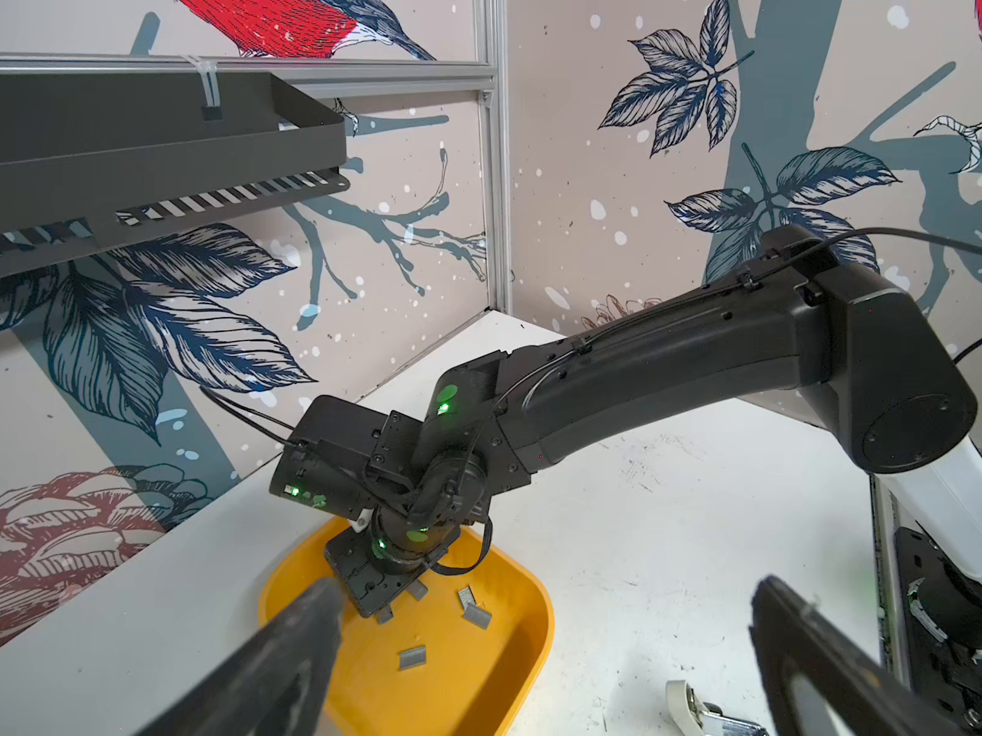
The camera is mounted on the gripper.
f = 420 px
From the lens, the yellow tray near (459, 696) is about 35.8 cm away.
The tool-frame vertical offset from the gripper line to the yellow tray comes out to 31.7 cm down.
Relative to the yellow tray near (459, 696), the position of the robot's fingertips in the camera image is higher.
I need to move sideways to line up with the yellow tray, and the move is 7.1 cm left.
